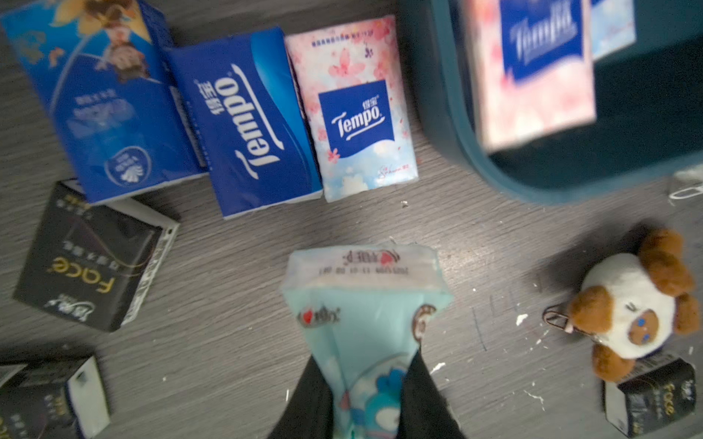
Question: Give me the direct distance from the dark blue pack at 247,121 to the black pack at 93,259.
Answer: About 99 mm.

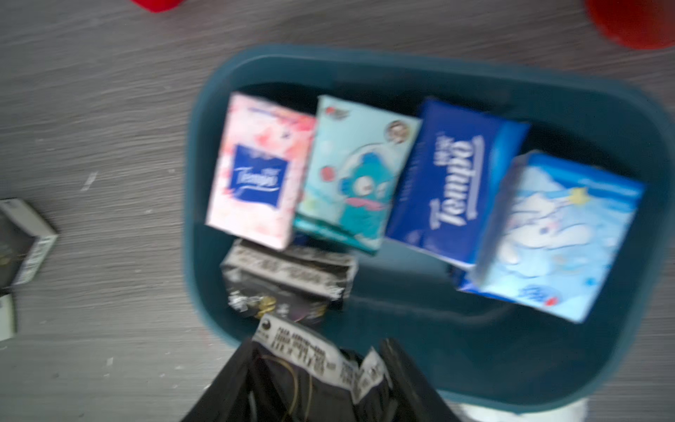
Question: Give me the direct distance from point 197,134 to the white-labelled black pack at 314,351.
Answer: About 115 mm.

